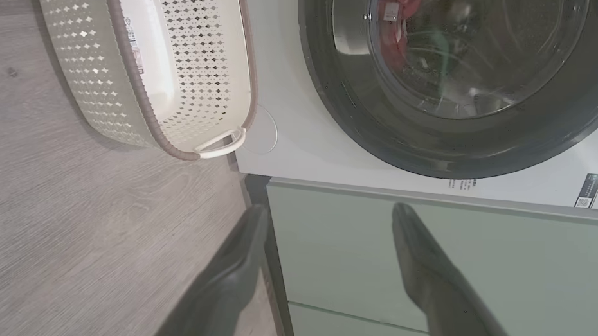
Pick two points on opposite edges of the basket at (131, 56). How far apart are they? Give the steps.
Physical size ≈ 26.3 cm
Endpoints: (56, 56), (251, 56)
Size in pixels = 251 − 56 = 195 px
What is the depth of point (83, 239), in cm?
44.7
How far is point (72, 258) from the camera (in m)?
0.43
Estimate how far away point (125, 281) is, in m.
0.52
